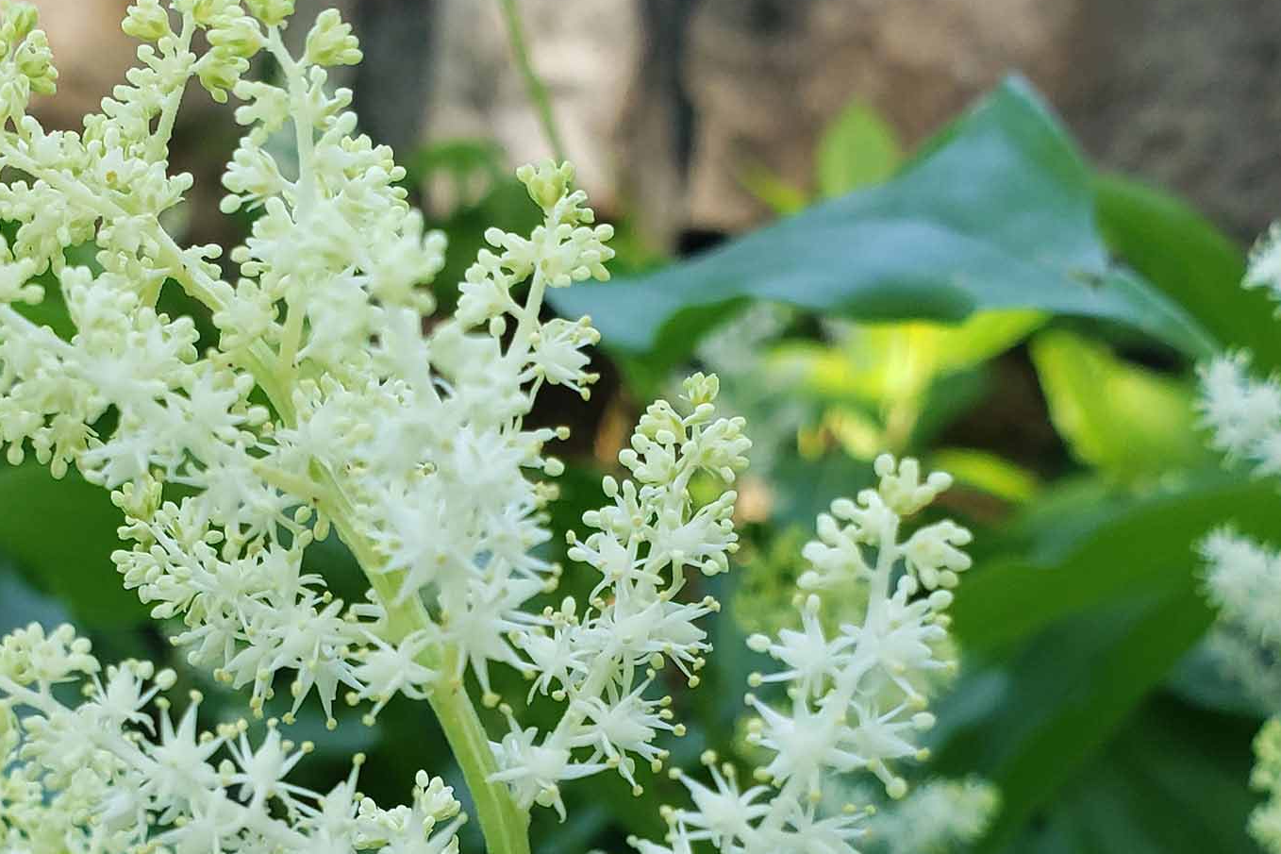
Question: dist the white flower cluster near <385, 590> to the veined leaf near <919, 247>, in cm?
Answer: 19.0 cm

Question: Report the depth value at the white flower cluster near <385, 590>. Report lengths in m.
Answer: 0.212 m

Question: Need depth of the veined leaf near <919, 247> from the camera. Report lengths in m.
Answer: 0.379 m

